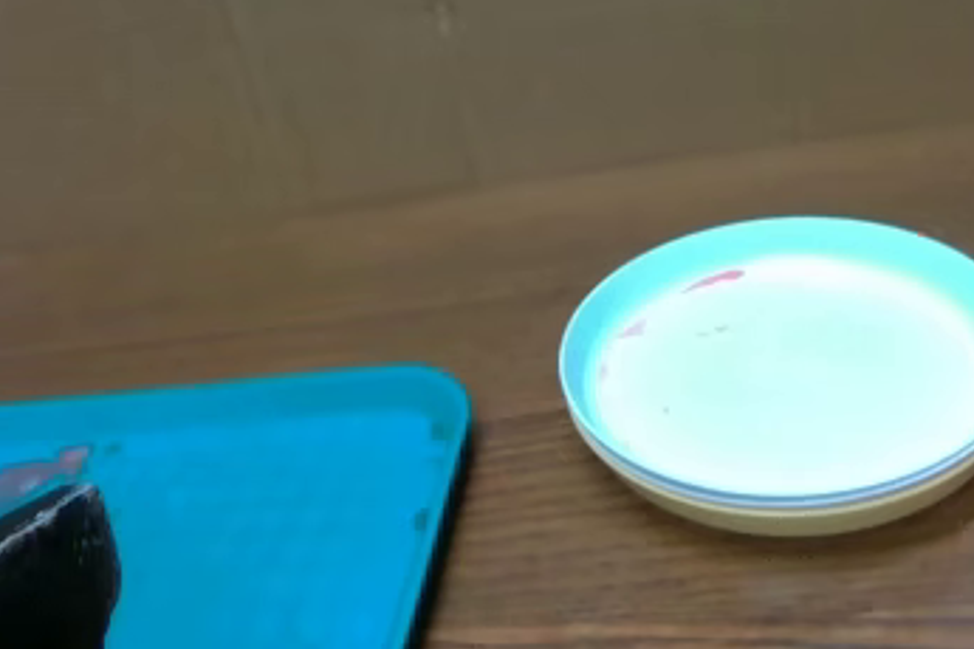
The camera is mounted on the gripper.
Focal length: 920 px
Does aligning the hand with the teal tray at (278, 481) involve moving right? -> no
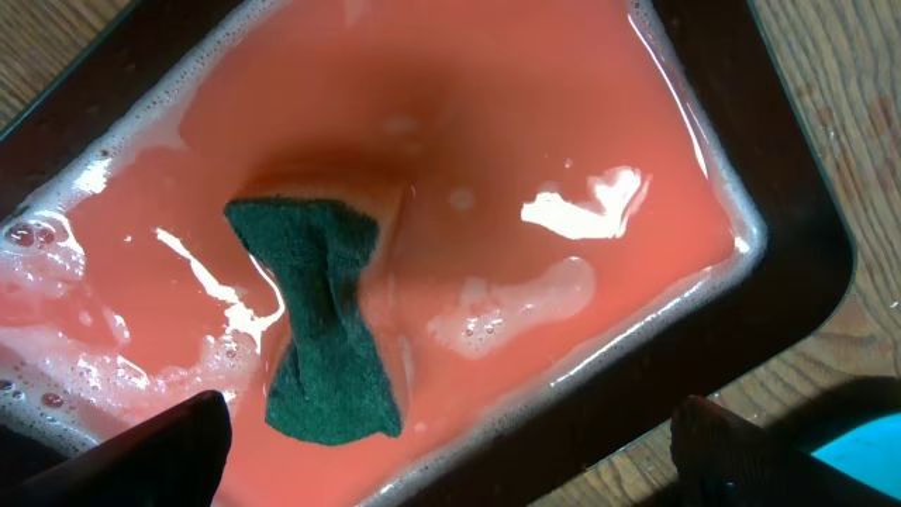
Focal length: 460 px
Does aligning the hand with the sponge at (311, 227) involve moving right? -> no
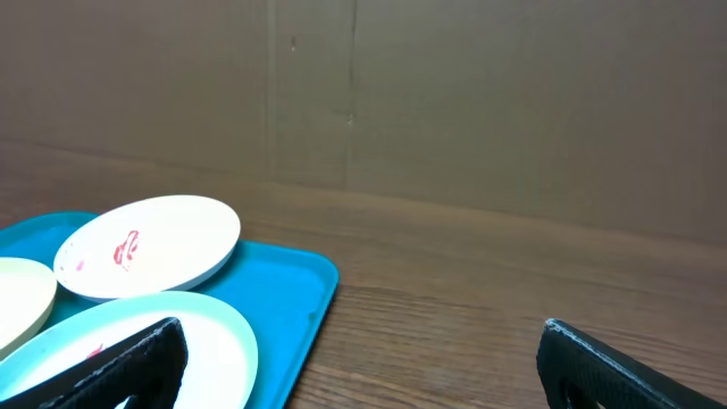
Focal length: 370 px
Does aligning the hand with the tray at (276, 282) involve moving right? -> no
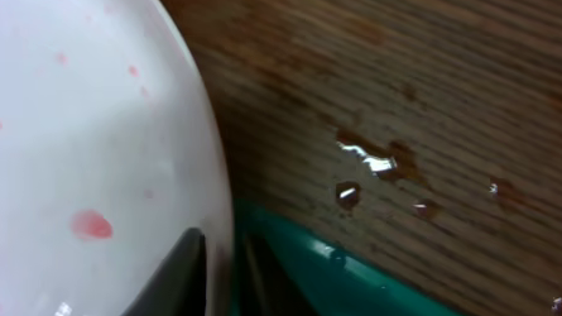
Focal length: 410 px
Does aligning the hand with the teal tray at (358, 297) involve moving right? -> yes
